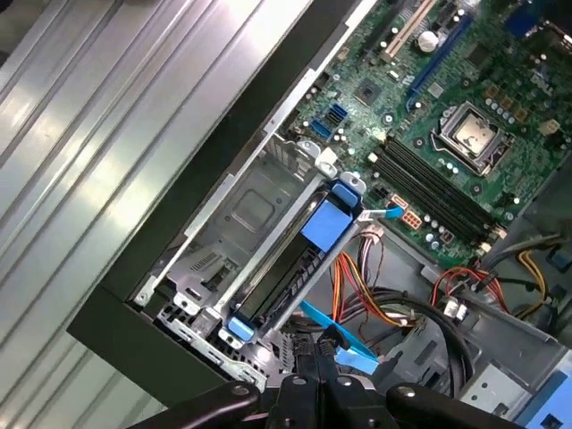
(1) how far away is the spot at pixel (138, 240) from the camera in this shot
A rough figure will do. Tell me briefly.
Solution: Its depth is about 204mm.
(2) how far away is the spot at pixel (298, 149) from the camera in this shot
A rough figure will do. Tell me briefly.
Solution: Its depth is about 228mm.
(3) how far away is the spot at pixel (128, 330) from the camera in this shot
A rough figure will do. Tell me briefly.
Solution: Its depth is about 208mm.
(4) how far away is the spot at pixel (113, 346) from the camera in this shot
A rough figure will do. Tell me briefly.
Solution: Its depth is about 208mm.
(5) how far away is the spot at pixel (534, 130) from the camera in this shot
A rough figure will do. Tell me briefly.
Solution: Its depth is about 357mm.
